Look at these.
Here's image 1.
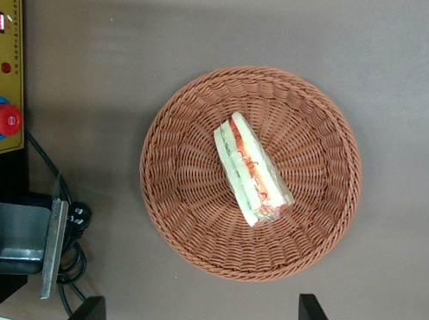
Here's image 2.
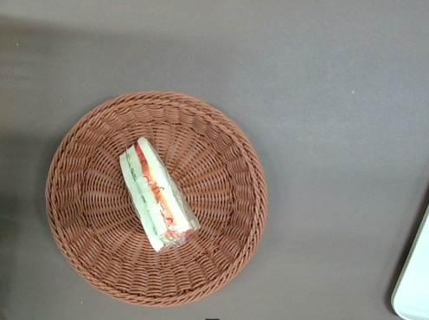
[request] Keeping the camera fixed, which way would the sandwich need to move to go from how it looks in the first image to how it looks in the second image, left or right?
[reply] Left.
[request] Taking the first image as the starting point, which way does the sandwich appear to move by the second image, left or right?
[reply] Left.
